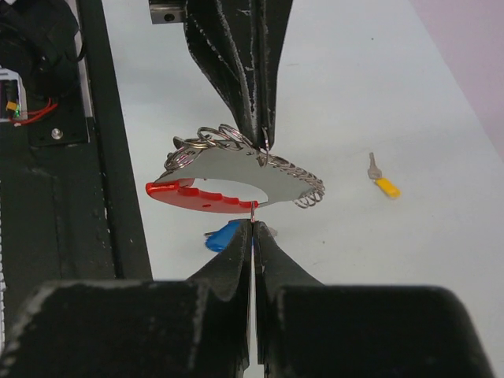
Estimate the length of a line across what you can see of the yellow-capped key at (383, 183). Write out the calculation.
Real size: about 7.1 cm
Edge pixels: (370, 164), (394, 198)
Size in pixels = sqrt((394 - 370)^2 + (198 - 164)^2) = 42 px
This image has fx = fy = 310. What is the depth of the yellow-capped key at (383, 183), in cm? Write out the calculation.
Distance = focal length * real size / size in pixels = 310 * 7.1 / 42 = 52.4 cm
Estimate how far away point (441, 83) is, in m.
0.654
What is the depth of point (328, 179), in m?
0.501
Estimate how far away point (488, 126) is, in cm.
63.0
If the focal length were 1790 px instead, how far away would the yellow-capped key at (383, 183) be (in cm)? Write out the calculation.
Distance = focal length * real size / size in pixels = 1790 * 7.1 / 42 = 302.6 cm
